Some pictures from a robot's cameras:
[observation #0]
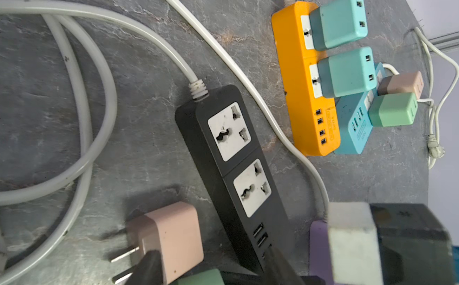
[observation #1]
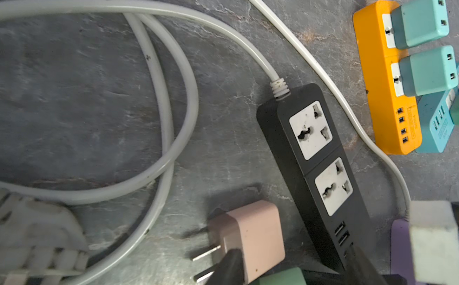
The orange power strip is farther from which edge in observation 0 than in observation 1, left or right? right
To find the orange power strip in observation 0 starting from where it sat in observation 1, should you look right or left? left
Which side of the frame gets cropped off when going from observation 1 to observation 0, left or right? left
